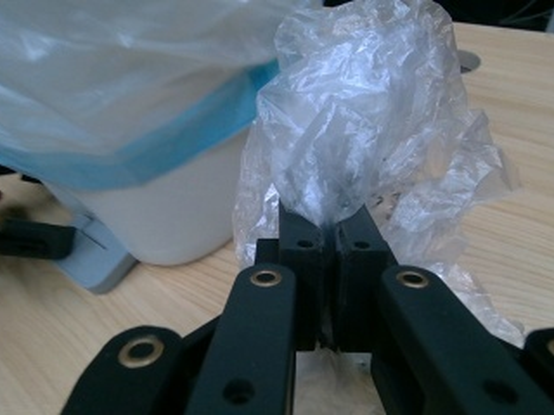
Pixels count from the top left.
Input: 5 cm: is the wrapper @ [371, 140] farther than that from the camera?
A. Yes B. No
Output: A
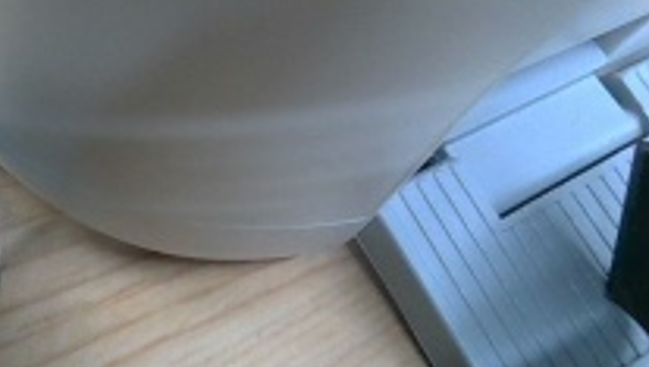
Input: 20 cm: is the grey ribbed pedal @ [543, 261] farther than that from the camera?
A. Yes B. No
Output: B
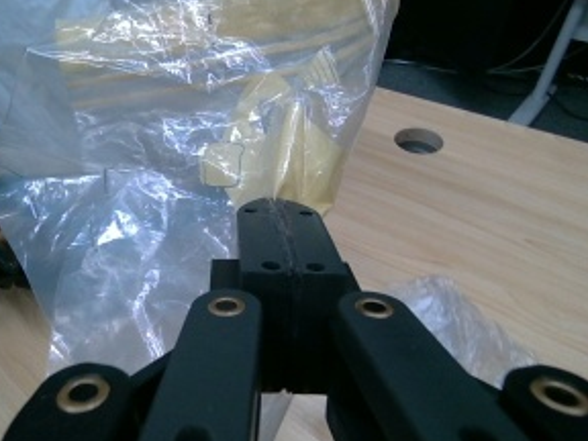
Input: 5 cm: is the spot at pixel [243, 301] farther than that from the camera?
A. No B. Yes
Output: B
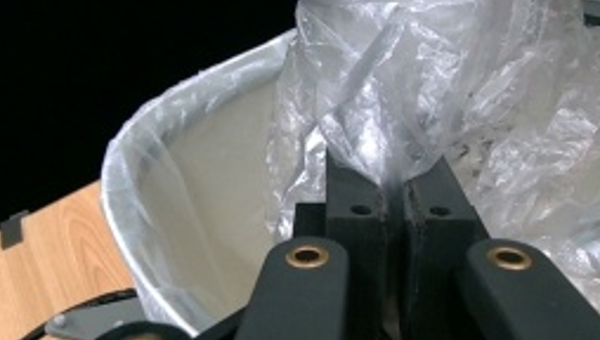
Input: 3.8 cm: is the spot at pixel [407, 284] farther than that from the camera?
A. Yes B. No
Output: A
